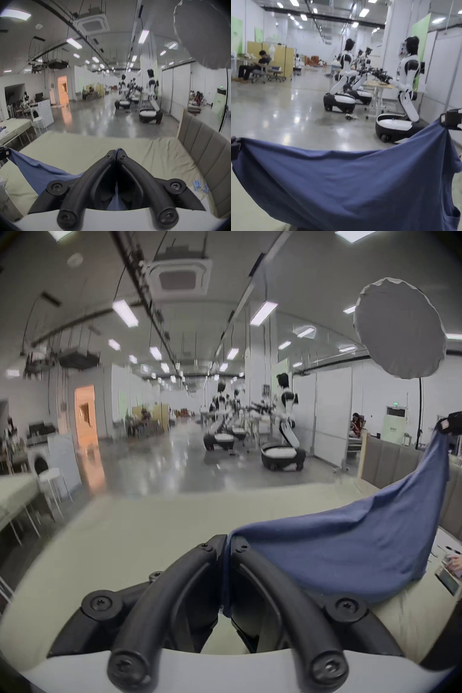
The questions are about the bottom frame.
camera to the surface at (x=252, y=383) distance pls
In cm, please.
580.4 centimeters.
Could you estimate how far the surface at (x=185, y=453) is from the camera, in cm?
396.8 centimeters.
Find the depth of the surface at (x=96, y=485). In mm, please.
2099 millimeters.
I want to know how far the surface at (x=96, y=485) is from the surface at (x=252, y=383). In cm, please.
569.6 centimeters.
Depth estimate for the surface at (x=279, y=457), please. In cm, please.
258.3 centimeters.
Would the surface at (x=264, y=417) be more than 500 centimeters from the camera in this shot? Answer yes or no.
No.
